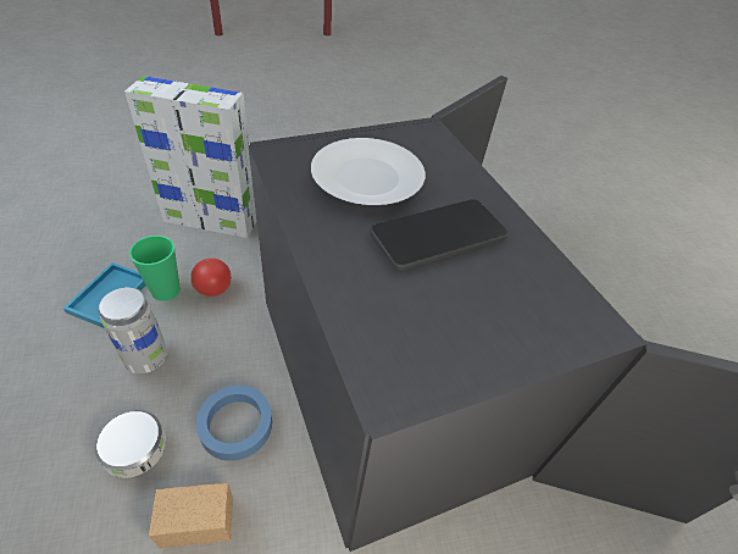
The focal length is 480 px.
Operator: In the actual world, the box at [195, 154] is how far from the can at [131, 444] (centimetres)?
Robot: 49.0cm
Operator: From the jar at [133, 330], how far is point [520, 265] (centimetres)?
Robot: 52.5cm
Operator: Compute the norm of the vector from point [38, 352] to point [448, 210]. (in centimetres)
Robot: 68.4cm
Operator: If I'm looking through this camera, how far away is the box at [195, 154] (centimetres)?
Robot: 85.0cm
Operator: Depth estimate for the can at [131, 444], please. (in centimetres)
Robot: 64.2cm
